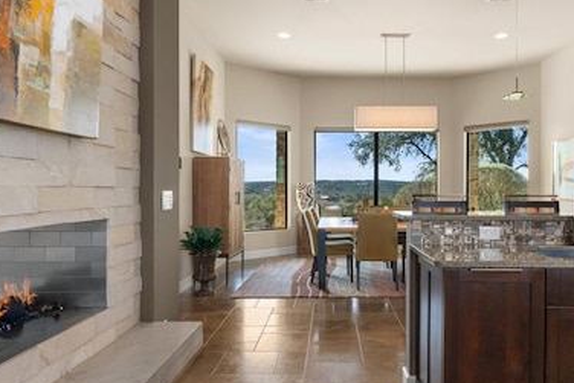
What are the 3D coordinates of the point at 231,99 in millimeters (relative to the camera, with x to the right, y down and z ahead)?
(-861, -1464, 7709)

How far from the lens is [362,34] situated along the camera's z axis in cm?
604

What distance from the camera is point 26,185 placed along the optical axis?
1750 millimetres

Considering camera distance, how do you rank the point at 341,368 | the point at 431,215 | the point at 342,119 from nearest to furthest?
the point at 431,215
the point at 341,368
the point at 342,119

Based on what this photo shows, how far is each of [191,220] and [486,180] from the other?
5287 mm

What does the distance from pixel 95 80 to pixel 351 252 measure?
13.1ft

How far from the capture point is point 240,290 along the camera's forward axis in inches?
213

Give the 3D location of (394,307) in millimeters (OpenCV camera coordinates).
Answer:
(1062, 1134, 4547)

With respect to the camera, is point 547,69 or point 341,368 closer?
point 341,368

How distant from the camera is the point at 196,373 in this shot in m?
3.07

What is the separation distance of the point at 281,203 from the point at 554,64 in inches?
193

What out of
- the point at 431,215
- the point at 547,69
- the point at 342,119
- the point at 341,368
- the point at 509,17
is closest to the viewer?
the point at 431,215

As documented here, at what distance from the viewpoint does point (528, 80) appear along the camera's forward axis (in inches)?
293

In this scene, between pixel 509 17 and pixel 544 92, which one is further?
pixel 544 92

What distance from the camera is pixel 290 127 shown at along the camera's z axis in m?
8.46

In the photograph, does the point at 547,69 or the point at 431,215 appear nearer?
the point at 431,215

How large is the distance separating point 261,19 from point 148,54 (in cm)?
325

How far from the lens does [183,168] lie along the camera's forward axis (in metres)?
5.68

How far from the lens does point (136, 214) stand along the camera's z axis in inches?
103

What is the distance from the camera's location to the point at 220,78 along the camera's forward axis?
7.34 metres

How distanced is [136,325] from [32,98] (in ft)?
4.51

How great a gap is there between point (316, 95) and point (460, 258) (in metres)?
6.86

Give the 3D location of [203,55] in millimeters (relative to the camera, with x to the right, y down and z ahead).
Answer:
(-1073, -1794, 6403)
